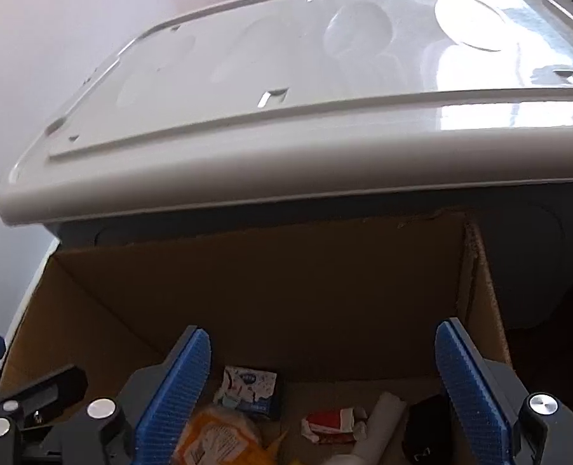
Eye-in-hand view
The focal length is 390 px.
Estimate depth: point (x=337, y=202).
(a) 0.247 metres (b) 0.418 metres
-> (a)
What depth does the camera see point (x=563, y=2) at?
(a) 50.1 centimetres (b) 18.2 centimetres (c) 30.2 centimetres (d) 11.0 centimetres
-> (c)
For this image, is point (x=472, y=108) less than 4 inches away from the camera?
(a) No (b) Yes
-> (a)
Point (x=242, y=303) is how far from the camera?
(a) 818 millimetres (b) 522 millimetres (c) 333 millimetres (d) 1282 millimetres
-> (c)
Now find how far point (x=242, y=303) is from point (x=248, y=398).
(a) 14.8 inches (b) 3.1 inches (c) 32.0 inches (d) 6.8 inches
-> (d)
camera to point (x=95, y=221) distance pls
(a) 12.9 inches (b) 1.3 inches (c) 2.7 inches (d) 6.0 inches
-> (a)
